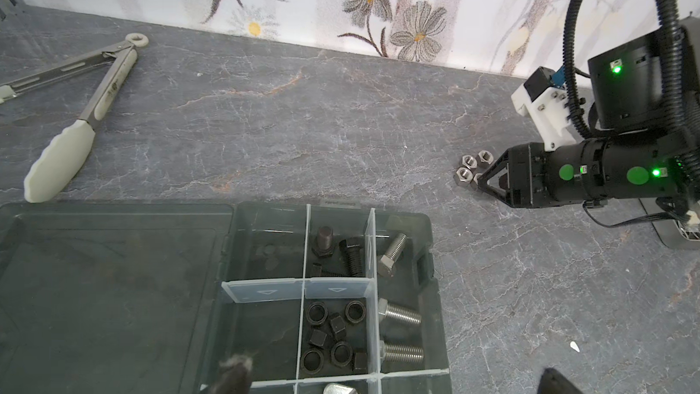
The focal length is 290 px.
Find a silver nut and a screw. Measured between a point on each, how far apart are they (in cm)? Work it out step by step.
Silver nut: pixel (462, 175), depth ≈ 43.0 cm
Screw: pixel (401, 314), depth ≈ 29.7 cm
Difference across the image ≈ 17.6 cm
Depth difference = 43.0 - 29.7 = 13.3 cm
Total distance = sqrt(difference across the image^2 + depth difference^2) = sqrt(17.6^2 + 13.3^2) = 22.1 cm
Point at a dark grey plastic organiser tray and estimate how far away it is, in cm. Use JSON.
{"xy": [104, 321], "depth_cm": 25.1}
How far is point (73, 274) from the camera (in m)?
0.261
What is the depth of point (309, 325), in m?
0.283
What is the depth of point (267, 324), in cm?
27.7
